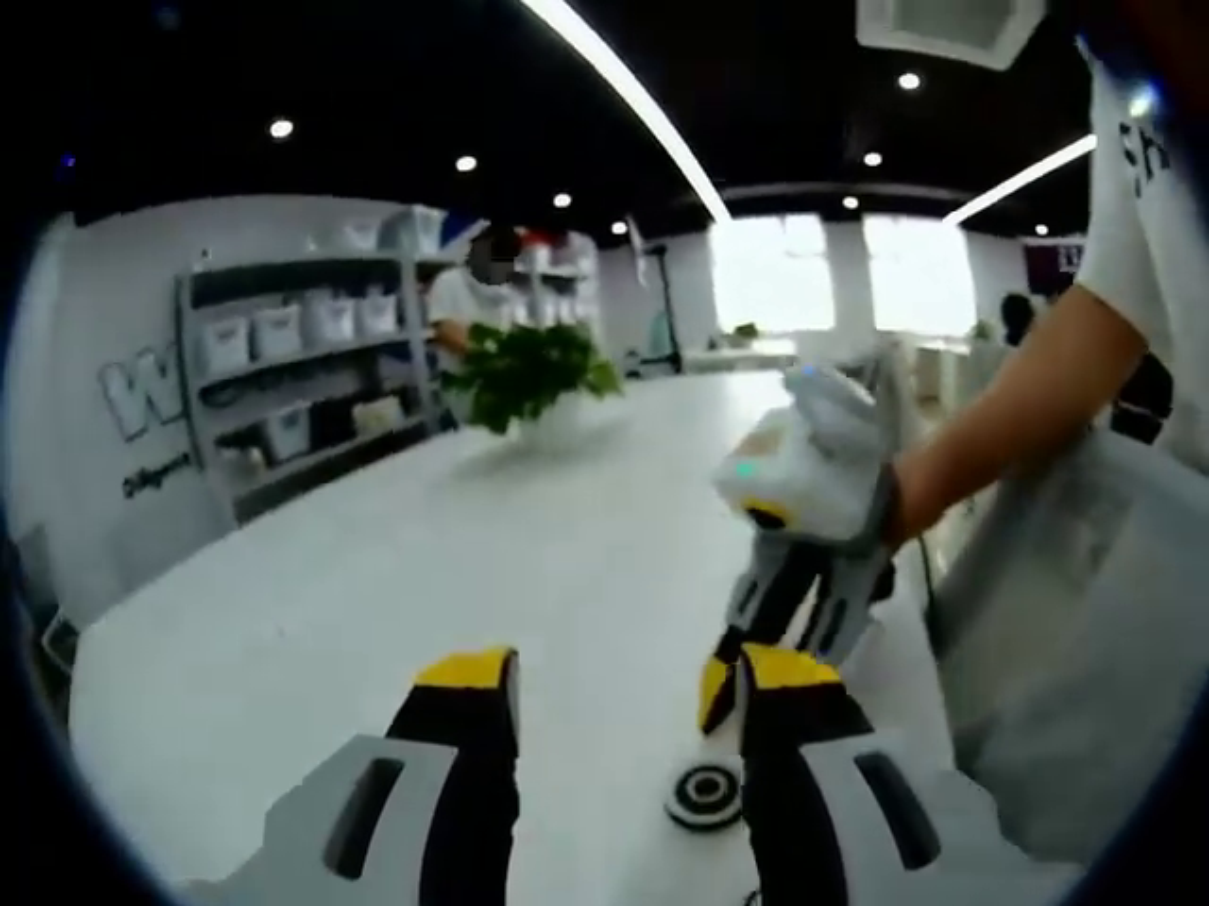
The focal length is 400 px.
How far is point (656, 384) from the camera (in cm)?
166.3
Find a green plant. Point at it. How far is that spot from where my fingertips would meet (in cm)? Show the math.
Where the fingertips would meet: pixel (629, 651), depth ≈ 11.6 cm
Green plant: pixel (518, 369), depth ≈ 72.9 cm
Ahead = object depth - fingertip depth = 72.9 - 11.6 = 61.3 cm
Right of the fingertips ≈ -19.1 cm
Down from the fingertips ≈ -23.6 cm
Straight-line distance = √(ahead² + right² + down²) = √(61.3² + (-19.1)² + (-23.6)²) = 68.4 cm
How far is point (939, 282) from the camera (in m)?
3.453
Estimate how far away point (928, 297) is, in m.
3.623
